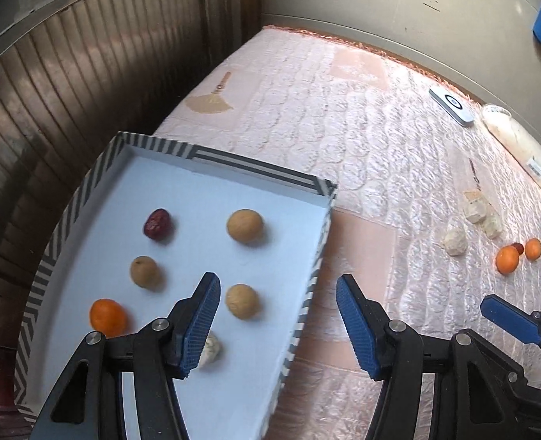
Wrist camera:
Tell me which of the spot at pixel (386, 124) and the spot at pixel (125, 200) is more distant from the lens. Probably the spot at pixel (386, 124).
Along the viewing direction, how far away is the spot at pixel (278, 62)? Somewhere near 33.5 centimetres.
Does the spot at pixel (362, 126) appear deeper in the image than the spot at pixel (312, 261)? Yep
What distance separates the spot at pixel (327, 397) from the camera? It's about 14.3 centimetres away.
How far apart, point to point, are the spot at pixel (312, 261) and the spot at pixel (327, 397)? I get 11.1 centimetres.
